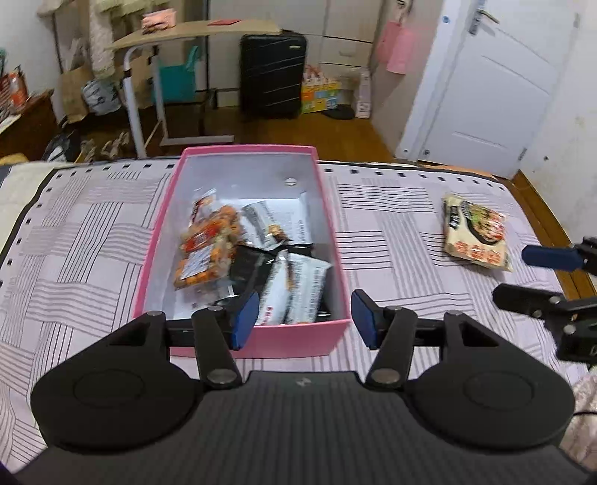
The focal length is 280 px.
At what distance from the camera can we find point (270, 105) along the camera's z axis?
1.50m

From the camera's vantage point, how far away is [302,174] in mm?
453

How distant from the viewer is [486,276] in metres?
0.41

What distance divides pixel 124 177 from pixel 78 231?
6.24 inches

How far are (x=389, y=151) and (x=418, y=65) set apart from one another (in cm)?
53.9

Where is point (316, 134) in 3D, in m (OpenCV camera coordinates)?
(0.080, -0.546, 1.515)

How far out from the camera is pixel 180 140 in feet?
4.06

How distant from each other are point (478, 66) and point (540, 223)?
1031 millimetres

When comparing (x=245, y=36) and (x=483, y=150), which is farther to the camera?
(x=483, y=150)

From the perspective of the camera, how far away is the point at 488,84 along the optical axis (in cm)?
106.5

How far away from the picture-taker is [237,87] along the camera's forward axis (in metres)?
1.52

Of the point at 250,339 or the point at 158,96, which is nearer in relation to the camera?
the point at 250,339

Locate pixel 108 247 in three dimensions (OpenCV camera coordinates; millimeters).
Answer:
(-314, 28, 371)

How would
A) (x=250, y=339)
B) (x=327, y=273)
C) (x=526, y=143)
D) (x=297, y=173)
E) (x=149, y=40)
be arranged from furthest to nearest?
(x=526, y=143) → (x=149, y=40) → (x=297, y=173) → (x=327, y=273) → (x=250, y=339)

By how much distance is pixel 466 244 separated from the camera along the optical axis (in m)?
0.42

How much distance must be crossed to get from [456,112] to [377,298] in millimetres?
1316

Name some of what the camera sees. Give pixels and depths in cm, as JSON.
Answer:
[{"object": "striped bed cover", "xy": [93, 231], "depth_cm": 38.6}, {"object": "white door", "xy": [496, 86], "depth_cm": 106.3}, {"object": "cream noodle packet", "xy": [476, 231], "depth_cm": 43.5}, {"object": "black suitcase", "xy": [272, 75], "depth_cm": 135.4}, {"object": "pink box", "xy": [299, 338], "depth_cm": 25.2}]

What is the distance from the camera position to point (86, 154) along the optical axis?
1122 mm
